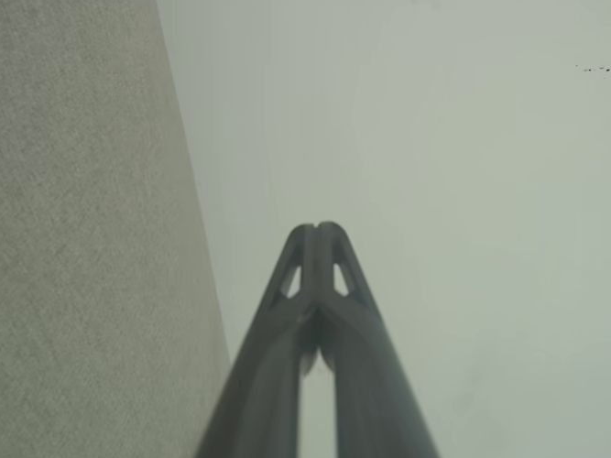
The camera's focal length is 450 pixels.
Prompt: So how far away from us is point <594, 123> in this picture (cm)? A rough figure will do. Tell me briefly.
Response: Seen from the camera, point <594, 123> lies at a depth of 61 centimeters.

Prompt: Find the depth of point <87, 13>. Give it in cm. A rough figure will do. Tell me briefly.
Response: The distance between the lens and point <87, 13> is 25 centimeters.

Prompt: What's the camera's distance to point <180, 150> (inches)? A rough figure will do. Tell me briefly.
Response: The distance from the camera to point <180, 150> is 16 inches.

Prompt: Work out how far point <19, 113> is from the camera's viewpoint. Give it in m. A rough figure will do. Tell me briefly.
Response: Point <19, 113> has a depth from the camera of 0.20 meters.

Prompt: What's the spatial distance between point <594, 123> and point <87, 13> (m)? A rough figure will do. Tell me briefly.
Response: Point <87, 13> lies at a distance from point <594, 123> of about 0.65 meters.

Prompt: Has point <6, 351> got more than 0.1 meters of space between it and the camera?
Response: Yep

